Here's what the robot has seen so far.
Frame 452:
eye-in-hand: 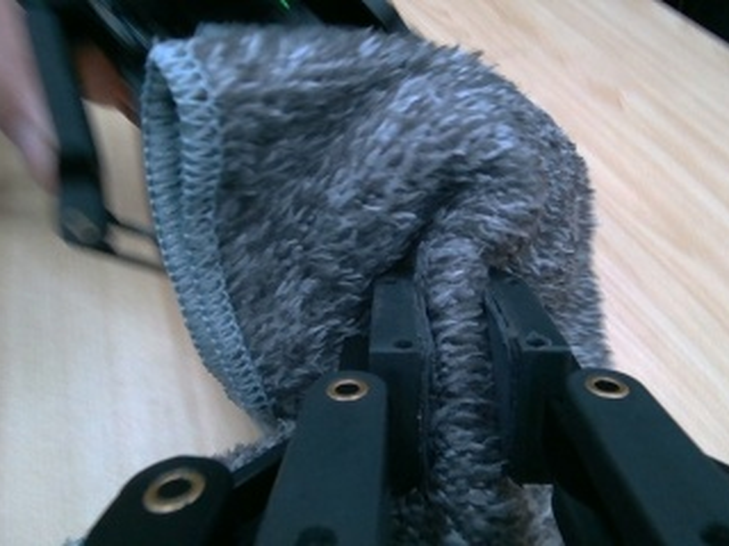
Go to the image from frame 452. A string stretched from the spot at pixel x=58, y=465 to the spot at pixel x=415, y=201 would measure 7 inches.
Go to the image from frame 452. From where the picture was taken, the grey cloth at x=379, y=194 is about 4 inches away.
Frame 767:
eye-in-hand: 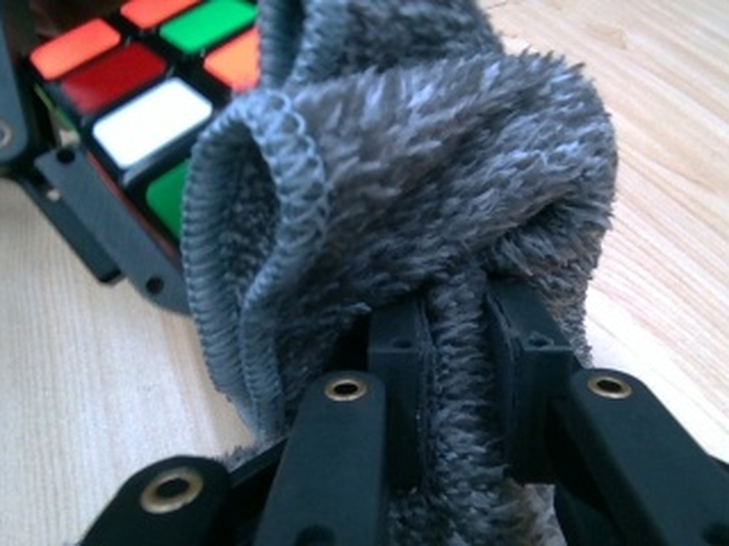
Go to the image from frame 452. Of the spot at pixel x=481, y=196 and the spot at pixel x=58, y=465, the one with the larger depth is the spot at pixel x=58, y=465.
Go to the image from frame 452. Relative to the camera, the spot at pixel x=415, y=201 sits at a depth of 4 inches.
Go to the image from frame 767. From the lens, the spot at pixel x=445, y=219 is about 3 inches away.
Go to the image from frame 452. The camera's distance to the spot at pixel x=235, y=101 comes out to 3 inches.
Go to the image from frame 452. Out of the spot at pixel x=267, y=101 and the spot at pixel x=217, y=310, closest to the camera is the spot at pixel x=267, y=101.
